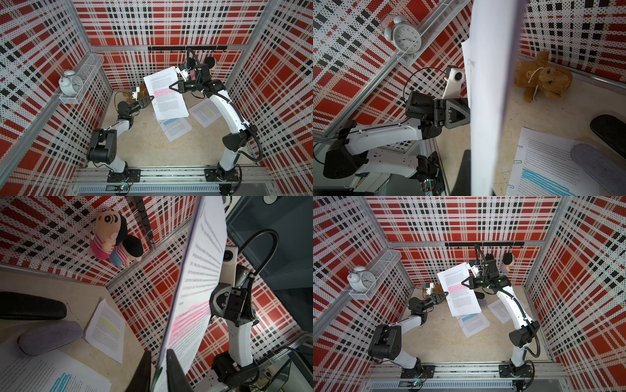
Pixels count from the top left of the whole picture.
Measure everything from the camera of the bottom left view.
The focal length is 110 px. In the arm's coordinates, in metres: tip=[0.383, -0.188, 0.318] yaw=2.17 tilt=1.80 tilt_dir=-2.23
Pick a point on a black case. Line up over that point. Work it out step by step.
Black case: pixel (32, 306)
Going straight down, the gripper lands at: (158, 355)
Error right in the picture ≈ -0.214 m
Error up in the picture ≈ 0.198 m
Picture right, in the arm's axes = (cos(yaw), sin(yaw)) = (cos(2.17), sin(2.17)) = (-0.564, 0.826)
Picture up, in the arm's axes = (-sin(yaw), cos(yaw)) = (-0.826, -0.564)
Move = error right * picture right + error up * picture up = -0.214 * (-0.564, 0.826) + 0.198 * (-0.826, -0.564) = (-0.043, -0.288) m
New position = tip + move = (0.383, -0.188) + (-0.043, -0.288) = (0.340, -0.476) m
Length of the move = sqrt((-0.043)^2 + (-0.288)^2) = 0.291 m
Already lined up (within 0.02 m)? 0.291 >= 0.02, so no
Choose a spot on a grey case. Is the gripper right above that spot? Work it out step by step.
Grey case: pixel (50, 338)
Going straight down, the gripper lands at: (158, 355)
Error right in the picture ≈ -0.118 m
Error up in the picture ≈ 0.184 m
Picture right, in the arm's axes = (cos(yaw), sin(yaw)) = (cos(2.17), sin(2.17)) = (-0.564, 0.826)
Picture up, in the arm's axes = (-sin(yaw), cos(yaw)) = (-0.826, -0.564)
Move = error right * picture right + error up * picture up = -0.118 * (-0.564, 0.826) + 0.184 * (-0.826, -0.564) = (-0.085, -0.201) m
New position = tip + move = (0.383, -0.188) + (-0.085, -0.201) = (0.298, -0.389) m
Length of the move = sqrt((-0.085)^2 + (-0.201)^2) = 0.218 m
Lined up (within 0.02 m)? 0.218 >= 0.02, so no
